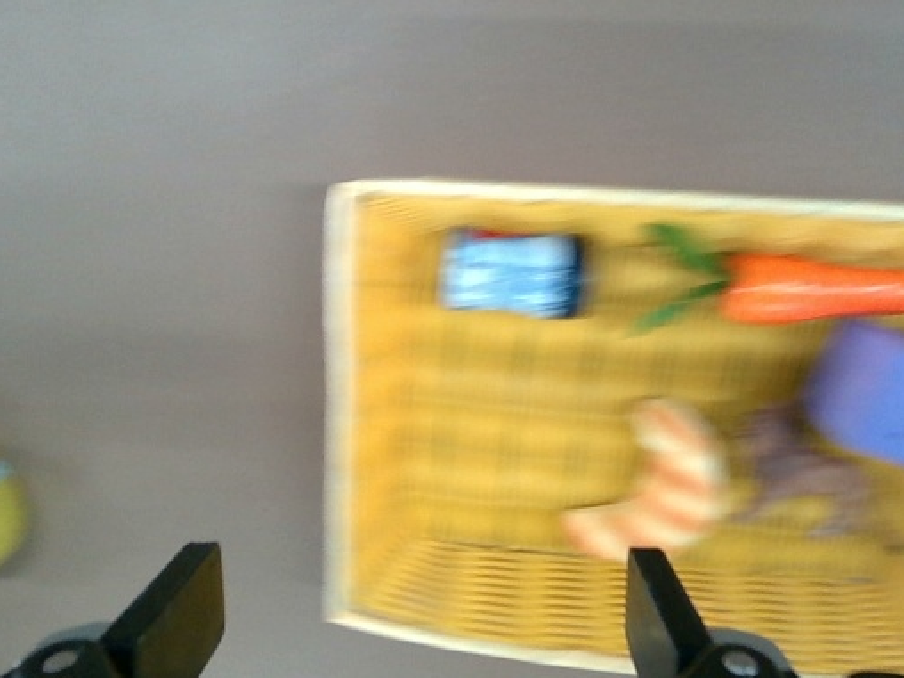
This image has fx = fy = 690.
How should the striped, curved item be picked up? Gently, around its middle
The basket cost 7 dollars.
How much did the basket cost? The basket cost 7 dollars.
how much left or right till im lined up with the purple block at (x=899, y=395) Close to 24.0 cm right.
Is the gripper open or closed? Open
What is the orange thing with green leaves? A carrot, probably a toy
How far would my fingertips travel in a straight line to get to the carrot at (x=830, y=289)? The carrot at (x=830, y=289) is 31.0 cm away.
